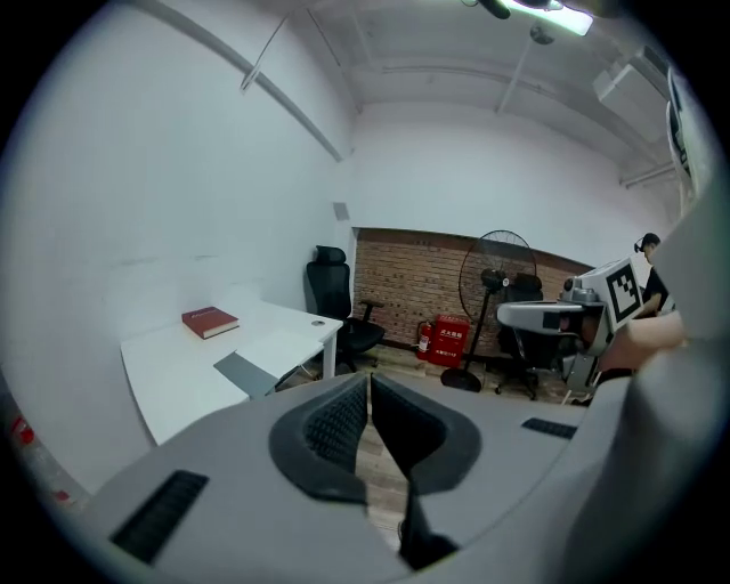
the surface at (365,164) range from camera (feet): 5
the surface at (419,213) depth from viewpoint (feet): 5
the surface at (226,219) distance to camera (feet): 2
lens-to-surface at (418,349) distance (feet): 6
